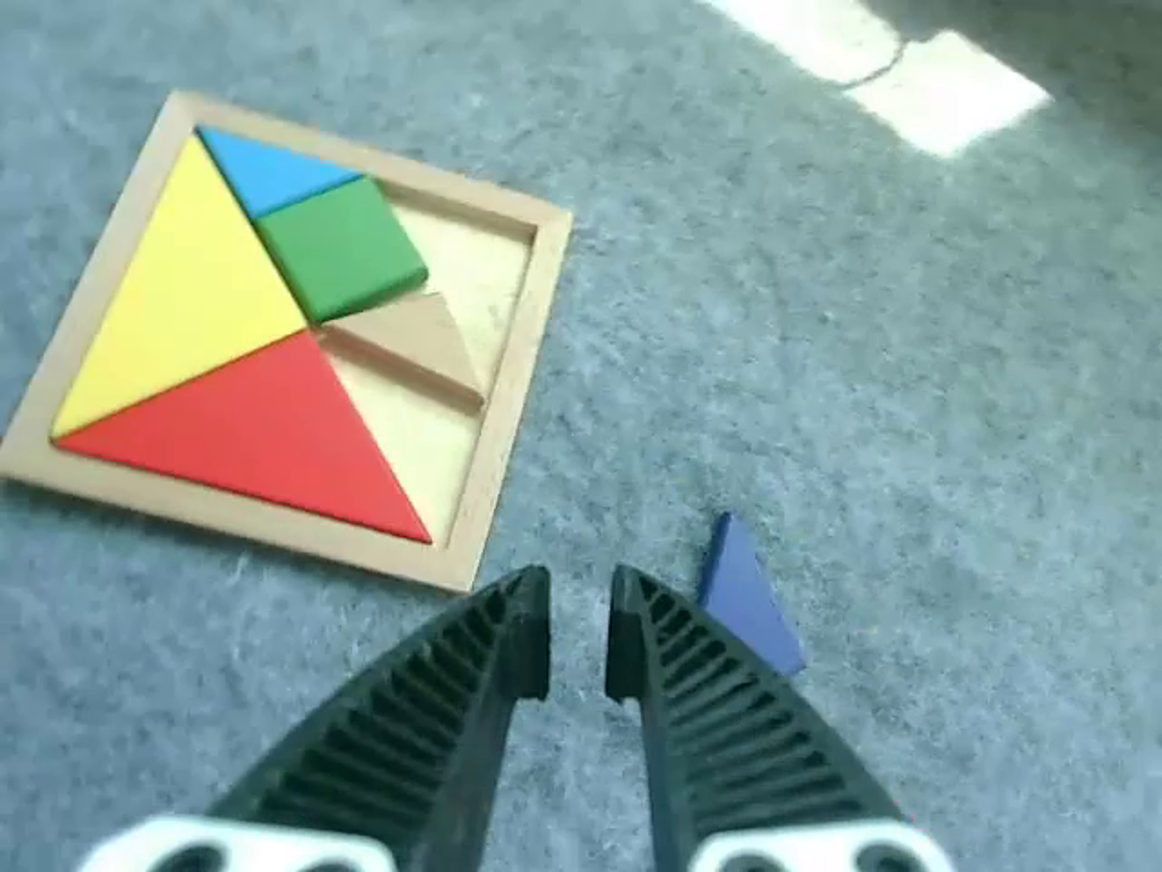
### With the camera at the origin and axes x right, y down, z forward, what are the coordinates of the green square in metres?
-0.073, -0.053, 0.229

